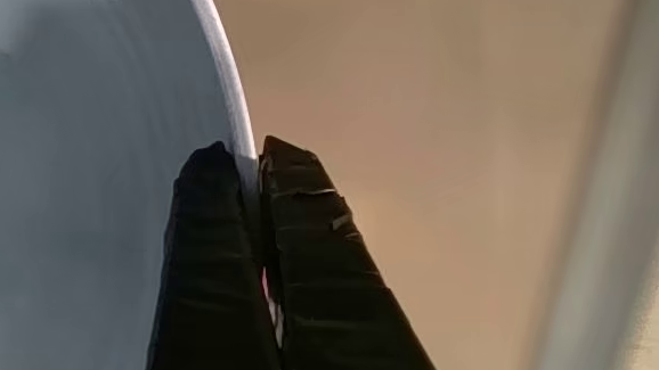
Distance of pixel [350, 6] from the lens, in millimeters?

310 millimeters

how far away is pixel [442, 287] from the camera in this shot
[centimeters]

32.0 centimeters

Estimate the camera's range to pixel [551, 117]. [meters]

0.282 meters

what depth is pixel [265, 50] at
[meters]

0.337 meters

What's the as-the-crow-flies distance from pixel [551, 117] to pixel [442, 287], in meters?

0.082 meters

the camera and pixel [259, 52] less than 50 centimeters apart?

Yes

